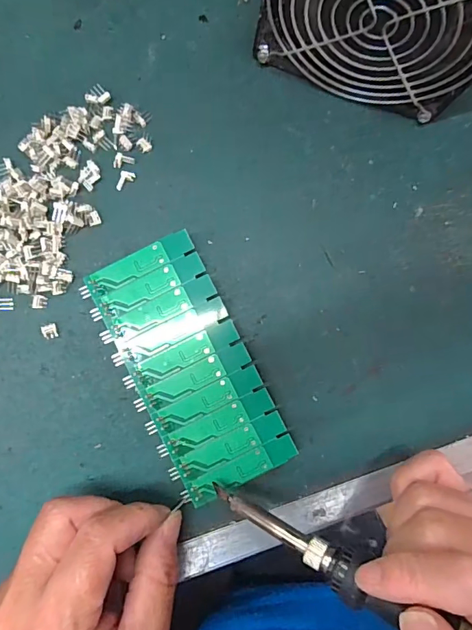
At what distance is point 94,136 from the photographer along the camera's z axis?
25.4 cm

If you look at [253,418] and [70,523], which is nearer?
[70,523]

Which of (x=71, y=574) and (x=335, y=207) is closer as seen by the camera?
(x=71, y=574)

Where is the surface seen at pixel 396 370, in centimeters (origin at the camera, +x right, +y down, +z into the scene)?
(9.5, 3.3, 26.2)

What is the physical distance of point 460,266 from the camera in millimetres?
272

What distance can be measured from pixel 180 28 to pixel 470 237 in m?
0.221

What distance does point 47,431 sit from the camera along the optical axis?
23.9 centimetres

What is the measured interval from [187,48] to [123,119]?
0.063 metres

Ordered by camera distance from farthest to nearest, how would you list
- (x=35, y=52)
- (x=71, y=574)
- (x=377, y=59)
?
(x=35, y=52) > (x=377, y=59) > (x=71, y=574)

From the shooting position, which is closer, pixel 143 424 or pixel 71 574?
pixel 71 574

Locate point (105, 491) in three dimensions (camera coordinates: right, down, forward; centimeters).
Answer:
(-7.1, 9.7, 24.1)

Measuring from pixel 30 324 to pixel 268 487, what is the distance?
16.2 cm

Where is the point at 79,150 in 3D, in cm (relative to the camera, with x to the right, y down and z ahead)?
(-9.0, -9.4, 25.2)

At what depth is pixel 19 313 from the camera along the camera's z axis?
0.799 ft

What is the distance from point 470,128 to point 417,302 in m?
0.119

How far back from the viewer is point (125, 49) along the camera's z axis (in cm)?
26.5

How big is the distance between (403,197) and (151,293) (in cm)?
16.5

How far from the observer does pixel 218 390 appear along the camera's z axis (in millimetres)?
241

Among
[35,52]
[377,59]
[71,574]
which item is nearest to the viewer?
[71,574]

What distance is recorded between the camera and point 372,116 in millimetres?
274

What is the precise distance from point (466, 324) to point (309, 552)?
0.541 ft

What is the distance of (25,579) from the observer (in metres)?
0.185

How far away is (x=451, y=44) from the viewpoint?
0.212 metres
